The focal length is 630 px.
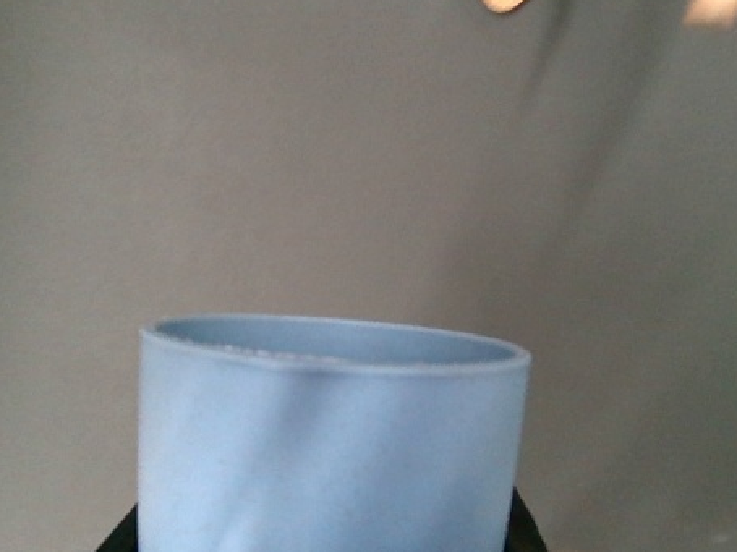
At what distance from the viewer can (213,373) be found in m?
0.093

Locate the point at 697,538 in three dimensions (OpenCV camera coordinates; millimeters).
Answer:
(353, 282, 663)

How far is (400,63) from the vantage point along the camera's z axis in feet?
1.507

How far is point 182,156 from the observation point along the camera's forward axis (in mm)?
498

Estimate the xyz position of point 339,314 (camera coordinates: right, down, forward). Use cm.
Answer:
(-2.6, 3.5, 55.9)

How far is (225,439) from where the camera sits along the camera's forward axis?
92 mm

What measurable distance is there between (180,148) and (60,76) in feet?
0.331

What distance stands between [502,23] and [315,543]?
42.7 centimetres

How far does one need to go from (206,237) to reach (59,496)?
378 millimetres

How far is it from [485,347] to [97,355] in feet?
1.643

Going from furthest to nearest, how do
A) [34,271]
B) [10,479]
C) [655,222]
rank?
1. [10,479]
2. [34,271]
3. [655,222]

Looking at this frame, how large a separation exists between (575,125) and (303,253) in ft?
0.780

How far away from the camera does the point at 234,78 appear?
0.469 metres

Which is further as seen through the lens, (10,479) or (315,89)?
(10,479)

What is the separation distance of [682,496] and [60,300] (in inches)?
25.24

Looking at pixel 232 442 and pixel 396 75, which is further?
pixel 396 75

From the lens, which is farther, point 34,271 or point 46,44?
point 34,271

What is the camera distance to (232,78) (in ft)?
1.539

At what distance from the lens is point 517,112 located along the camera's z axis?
0.472 metres

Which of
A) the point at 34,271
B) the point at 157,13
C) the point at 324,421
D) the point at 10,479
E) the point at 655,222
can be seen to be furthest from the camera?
the point at 10,479

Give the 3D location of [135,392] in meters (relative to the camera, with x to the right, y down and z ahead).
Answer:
(-0.230, 0.115, 0.610)

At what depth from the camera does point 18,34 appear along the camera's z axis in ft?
1.511

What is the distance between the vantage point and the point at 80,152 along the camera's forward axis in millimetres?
500
